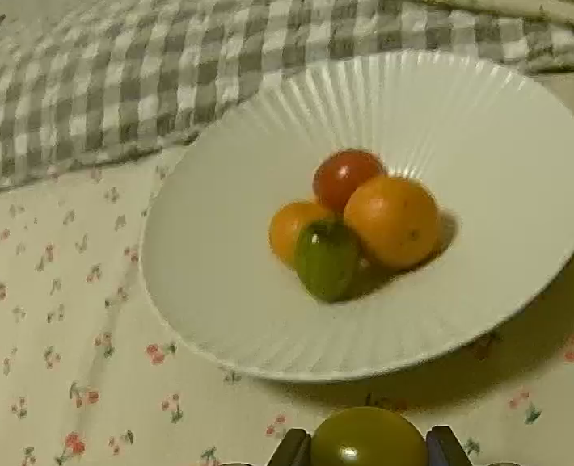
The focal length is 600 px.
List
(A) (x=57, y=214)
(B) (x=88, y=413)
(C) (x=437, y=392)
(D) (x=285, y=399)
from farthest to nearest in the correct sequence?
1. (A) (x=57, y=214)
2. (B) (x=88, y=413)
3. (D) (x=285, y=399)
4. (C) (x=437, y=392)

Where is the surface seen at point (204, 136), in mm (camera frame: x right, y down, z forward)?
(-48, -55, 340)

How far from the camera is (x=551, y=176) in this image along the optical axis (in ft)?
0.81

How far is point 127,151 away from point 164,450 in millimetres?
231

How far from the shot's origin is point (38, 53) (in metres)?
0.48

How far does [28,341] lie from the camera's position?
33.3cm

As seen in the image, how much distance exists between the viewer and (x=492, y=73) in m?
0.30

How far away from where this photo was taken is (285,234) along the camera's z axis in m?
0.28

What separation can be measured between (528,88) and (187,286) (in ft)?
0.63

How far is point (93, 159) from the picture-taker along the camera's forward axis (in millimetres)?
426

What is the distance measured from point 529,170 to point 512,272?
0.06m

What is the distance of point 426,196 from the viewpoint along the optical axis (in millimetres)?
257

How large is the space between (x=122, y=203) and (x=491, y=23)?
0.26m

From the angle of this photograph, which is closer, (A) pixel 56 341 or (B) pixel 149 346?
(B) pixel 149 346

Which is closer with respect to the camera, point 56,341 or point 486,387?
point 486,387

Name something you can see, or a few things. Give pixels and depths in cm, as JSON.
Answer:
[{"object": "red tomato", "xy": [344, 172], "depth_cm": 28.5}, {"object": "white ribbed plate", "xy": [225, 305], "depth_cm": 26.6}, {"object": "olive-green tomato", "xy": [369, 459], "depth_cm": 12.6}]

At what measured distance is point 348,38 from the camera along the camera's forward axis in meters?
0.37

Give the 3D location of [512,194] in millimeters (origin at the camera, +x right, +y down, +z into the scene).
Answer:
(101, -19, 260)
